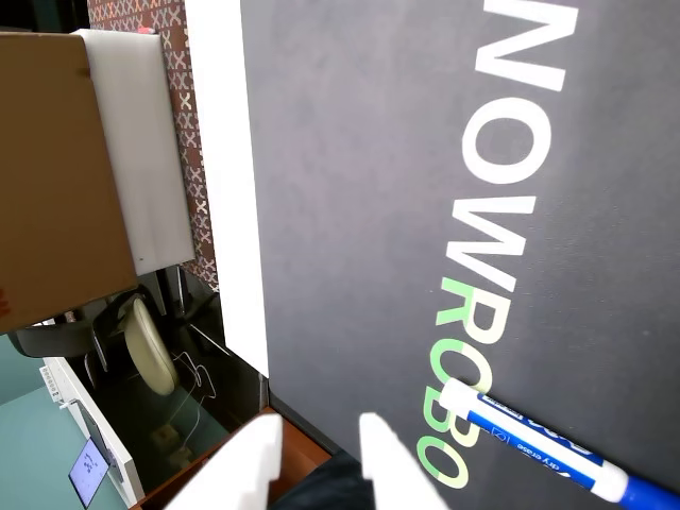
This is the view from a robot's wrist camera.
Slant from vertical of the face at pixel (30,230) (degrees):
0
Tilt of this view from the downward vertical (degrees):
46
